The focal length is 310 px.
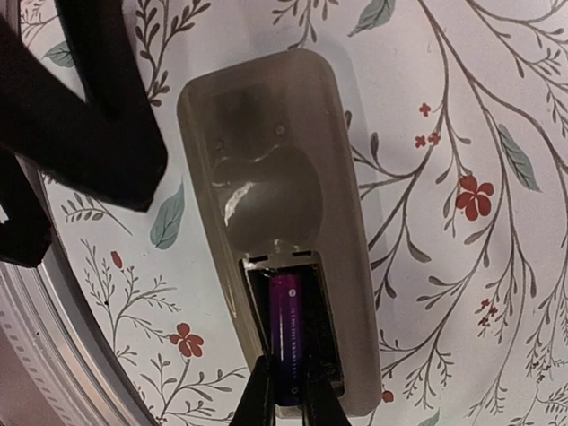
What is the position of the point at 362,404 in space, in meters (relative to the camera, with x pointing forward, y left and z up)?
(0.089, -0.027, -0.066)

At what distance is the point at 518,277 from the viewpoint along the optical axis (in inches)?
3.62

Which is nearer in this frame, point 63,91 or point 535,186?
point 63,91

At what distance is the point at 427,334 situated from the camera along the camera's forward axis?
0.342 feet

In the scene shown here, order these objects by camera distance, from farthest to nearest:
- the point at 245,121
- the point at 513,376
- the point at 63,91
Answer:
the point at 513,376 > the point at 245,121 > the point at 63,91

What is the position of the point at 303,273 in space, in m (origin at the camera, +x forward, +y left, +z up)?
(0.089, -0.006, -0.018)

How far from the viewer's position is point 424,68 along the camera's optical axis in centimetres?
8.4

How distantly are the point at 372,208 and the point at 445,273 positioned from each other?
0.037 metres

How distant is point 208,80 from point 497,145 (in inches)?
3.72

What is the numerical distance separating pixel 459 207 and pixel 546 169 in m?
0.039

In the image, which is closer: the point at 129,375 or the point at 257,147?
the point at 257,147

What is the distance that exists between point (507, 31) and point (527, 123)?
0.033 m

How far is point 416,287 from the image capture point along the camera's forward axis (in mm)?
101

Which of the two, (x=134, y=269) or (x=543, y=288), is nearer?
(x=543, y=288)

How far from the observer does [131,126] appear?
0.048 meters

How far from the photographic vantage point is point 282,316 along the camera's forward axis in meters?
0.088

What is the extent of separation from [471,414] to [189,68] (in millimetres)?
199

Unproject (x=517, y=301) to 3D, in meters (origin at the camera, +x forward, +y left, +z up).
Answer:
(0.094, -0.093, -0.036)

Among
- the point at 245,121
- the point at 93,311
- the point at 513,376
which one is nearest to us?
the point at 245,121

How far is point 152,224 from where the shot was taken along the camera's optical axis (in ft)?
0.380

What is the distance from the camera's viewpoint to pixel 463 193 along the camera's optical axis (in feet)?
0.296

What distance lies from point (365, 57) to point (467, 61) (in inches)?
1.39

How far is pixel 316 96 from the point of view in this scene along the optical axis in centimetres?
7.3
